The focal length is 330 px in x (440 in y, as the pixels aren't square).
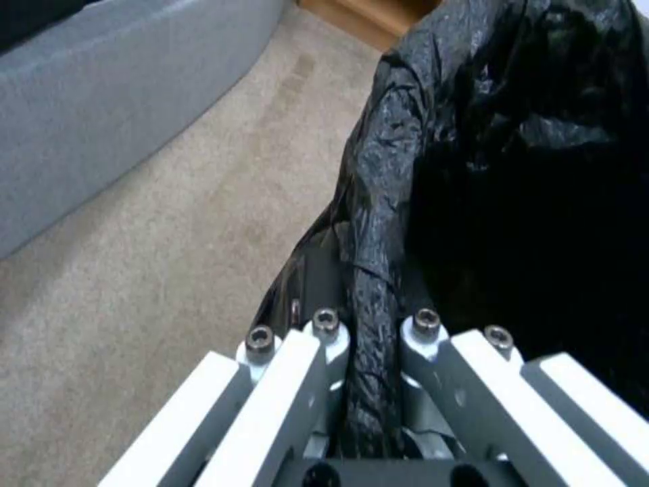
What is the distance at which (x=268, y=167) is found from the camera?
2.036 ft

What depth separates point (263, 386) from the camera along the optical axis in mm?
74

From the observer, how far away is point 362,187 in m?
0.112

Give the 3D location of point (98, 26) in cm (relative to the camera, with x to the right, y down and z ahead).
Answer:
(-27.3, -19.5, 39.1)

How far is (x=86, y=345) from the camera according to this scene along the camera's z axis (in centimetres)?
38.7

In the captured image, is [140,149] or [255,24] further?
[255,24]

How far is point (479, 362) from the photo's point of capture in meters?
0.075

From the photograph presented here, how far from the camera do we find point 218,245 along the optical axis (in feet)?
1.661

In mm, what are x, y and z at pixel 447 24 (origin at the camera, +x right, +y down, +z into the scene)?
(52, -70, 140)

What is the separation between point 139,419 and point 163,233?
0.203 metres

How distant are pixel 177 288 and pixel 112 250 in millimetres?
99

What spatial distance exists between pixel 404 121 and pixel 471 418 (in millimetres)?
81

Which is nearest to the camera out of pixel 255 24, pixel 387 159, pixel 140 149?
pixel 387 159

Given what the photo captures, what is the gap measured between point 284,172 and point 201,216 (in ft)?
0.564

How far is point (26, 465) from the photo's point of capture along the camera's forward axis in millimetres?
322

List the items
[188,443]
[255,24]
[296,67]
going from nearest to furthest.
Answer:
[188,443] → [255,24] → [296,67]

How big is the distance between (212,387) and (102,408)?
0.380 meters

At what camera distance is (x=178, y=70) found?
525 millimetres

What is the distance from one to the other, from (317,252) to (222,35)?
23.10 inches

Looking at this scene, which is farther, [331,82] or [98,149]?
[331,82]

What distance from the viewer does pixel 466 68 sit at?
0.472 ft

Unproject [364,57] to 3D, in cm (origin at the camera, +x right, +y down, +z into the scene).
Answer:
(11.0, -40.2, 95.0)

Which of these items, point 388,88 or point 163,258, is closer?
point 388,88
